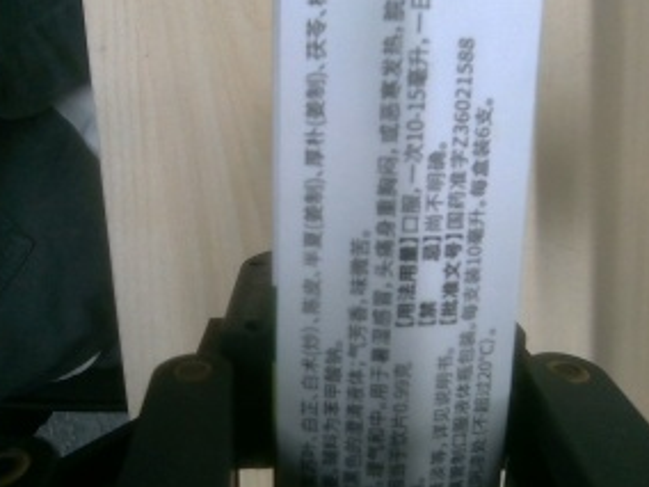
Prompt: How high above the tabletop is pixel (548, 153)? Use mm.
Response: 0

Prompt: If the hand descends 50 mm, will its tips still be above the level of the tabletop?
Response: yep

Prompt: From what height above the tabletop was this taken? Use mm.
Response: 183

